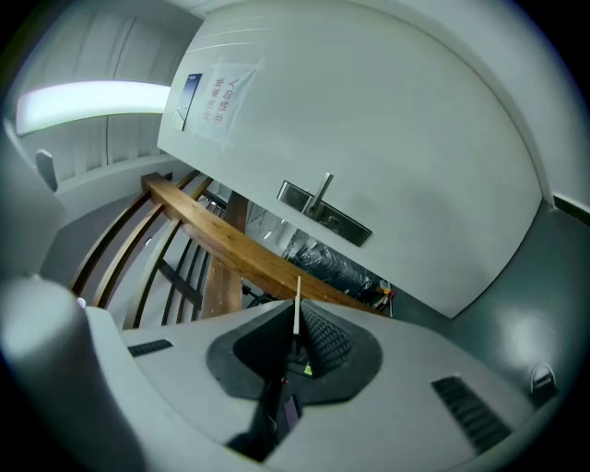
(1) Tell me the distance between the camera and the lock plate at pixel (324, 212).
Solution: About 18.7 inches
(2) Roughly how much farther back than the spot at pixel (356, 241) is the spot at pixel (241, 222)?
Solution: About 26.9 inches
(3) whats closer to the camera the spot at pixel (323, 192) or the spot at pixel (180, 238)
Solution: The spot at pixel (323, 192)
(4) Between the spot at pixel (329, 232) and the spot at pixel (323, 169), which is nearer the lens?
Solution: The spot at pixel (323, 169)
(5) How far does the spot at pixel (286, 179) lie from the point of view of this shot?
Solution: About 18.4 inches
